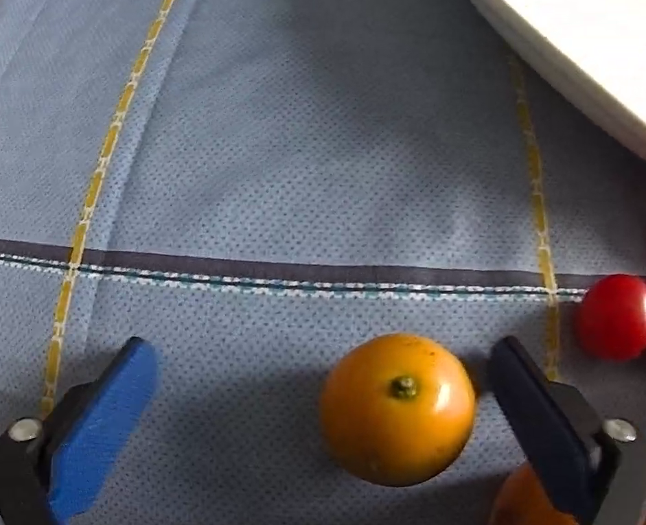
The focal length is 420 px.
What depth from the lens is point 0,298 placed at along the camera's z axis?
0.388 ft

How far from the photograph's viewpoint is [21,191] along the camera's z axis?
0.131 m

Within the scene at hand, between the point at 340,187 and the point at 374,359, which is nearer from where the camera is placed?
the point at 374,359

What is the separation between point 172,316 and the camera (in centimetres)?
12.0

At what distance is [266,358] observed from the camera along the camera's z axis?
0.117m

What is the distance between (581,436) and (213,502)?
0.312 feet

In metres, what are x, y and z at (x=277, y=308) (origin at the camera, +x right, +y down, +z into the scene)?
(-0.013, 0.013, 0.122)

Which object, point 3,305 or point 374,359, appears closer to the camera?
point 374,359

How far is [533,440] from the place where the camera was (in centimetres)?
8.3

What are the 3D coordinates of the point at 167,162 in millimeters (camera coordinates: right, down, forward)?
(-54, -34, 136)

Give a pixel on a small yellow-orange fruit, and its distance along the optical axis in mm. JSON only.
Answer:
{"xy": [397, 408], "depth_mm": 81}

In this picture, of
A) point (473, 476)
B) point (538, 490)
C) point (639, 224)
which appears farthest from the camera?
point (639, 224)

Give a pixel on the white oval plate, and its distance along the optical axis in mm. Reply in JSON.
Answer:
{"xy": [602, 1], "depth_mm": 164}

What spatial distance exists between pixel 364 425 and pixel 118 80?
0.156m

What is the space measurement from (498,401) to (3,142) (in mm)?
207

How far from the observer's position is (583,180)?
0.450ft

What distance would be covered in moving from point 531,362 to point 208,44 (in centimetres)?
16.3

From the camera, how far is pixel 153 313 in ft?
0.394

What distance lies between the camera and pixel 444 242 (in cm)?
12.8
